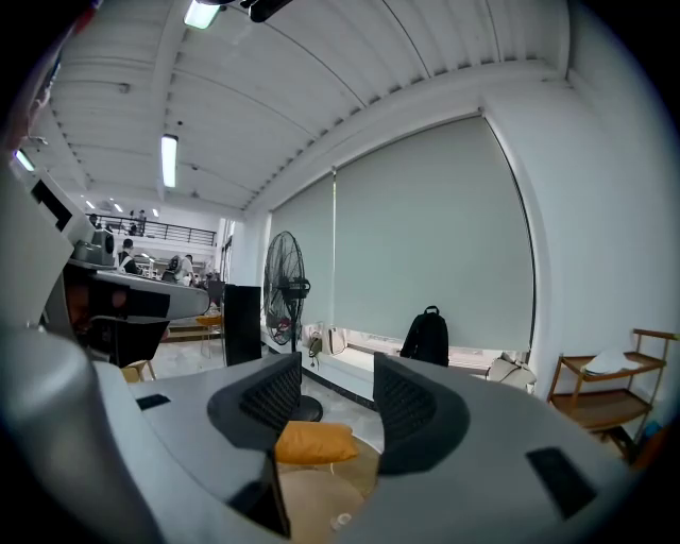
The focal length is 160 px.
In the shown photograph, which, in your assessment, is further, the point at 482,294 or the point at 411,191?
the point at 411,191

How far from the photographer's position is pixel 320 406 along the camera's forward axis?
1075 millimetres

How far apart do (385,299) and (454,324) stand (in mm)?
552

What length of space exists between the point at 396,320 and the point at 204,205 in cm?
385.9

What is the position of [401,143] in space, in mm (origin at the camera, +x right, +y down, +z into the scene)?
(576, -1248, 1231)

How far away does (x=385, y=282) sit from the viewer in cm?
128.3

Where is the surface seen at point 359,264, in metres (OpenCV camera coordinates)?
(0.171, -0.089, 1.459)

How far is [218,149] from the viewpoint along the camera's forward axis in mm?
1435

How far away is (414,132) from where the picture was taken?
1125mm

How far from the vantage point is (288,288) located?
1.018 m

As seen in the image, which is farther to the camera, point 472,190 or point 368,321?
point 368,321

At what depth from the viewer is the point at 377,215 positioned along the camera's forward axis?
1367mm

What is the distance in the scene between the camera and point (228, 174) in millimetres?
1967

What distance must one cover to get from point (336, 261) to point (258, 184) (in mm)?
2101

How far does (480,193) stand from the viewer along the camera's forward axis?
83.2 centimetres

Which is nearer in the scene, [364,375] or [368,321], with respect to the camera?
[364,375]

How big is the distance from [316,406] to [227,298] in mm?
1251

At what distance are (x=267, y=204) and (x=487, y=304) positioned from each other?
10.554 ft

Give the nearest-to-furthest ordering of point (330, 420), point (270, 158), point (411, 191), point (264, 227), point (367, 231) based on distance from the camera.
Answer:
point (330, 420)
point (411, 191)
point (367, 231)
point (270, 158)
point (264, 227)

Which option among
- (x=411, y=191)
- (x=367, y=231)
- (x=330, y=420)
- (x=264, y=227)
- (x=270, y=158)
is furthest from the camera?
(x=264, y=227)

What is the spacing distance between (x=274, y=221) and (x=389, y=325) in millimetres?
2510

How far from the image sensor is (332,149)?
61.47 inches

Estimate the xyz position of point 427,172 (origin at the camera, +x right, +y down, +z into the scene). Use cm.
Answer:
(70.4, -82.4, 108.0)
